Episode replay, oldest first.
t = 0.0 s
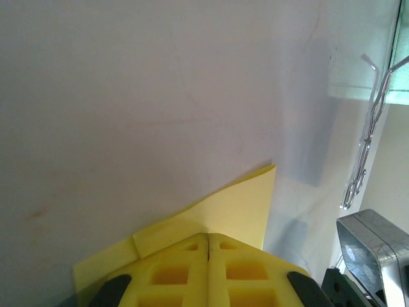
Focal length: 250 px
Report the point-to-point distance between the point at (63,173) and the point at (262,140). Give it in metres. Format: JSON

{"estimate_m": 0.085}

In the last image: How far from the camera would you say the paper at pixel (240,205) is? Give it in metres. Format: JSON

{"estimate_m": 0.109}

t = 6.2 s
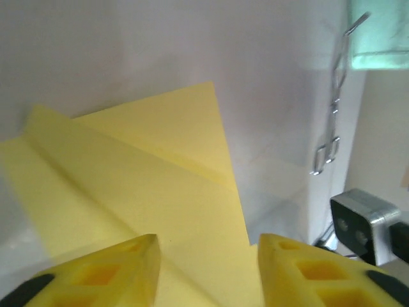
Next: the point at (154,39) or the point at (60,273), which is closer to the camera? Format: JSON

{"estimate": "point at (60,273)"}

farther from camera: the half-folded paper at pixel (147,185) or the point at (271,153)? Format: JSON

{"estimate": "point at (271,153)"}

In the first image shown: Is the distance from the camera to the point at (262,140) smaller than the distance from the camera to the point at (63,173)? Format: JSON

{"estimate": false}

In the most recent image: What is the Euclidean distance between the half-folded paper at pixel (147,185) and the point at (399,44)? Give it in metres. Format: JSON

{"estimate_m": 0.421}

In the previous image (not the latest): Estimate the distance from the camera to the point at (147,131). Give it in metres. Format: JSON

{"estimate_m": 0.064}

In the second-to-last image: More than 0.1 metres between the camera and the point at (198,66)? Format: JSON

{"estimate": false}

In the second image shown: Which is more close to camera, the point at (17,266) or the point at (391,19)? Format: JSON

{"estimate": "point at (17,266)"}

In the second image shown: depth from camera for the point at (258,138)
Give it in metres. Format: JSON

{"estimate_m": 0.225}

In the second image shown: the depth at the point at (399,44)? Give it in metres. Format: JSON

{"estimate_m": 0.359}

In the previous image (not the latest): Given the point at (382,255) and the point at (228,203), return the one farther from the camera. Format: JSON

{"estimate": "point at (382,255)"}

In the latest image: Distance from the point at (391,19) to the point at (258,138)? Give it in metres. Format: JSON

{"estimate_m": 0.291}

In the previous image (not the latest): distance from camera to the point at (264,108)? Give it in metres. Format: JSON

{"estimate_m": 0.108}

